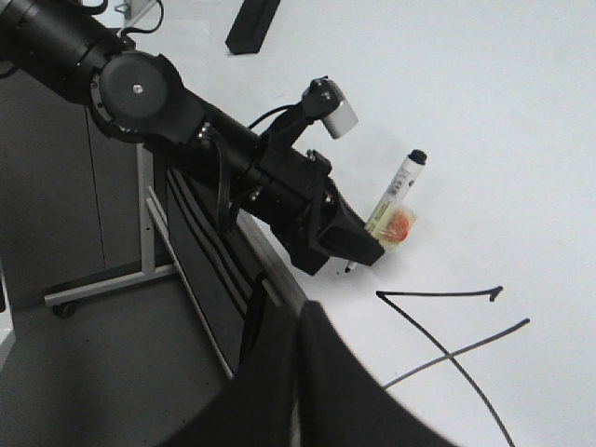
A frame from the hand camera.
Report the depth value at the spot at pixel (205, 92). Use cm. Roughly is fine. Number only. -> 67
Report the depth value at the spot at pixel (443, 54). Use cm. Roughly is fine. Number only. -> 50
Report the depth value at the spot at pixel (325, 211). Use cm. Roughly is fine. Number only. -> 35
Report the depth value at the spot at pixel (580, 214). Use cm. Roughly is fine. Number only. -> 37
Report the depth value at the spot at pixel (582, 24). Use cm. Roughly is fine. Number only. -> 43
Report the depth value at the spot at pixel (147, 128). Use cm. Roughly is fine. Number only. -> 29
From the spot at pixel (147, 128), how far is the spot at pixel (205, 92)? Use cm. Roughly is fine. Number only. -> 40
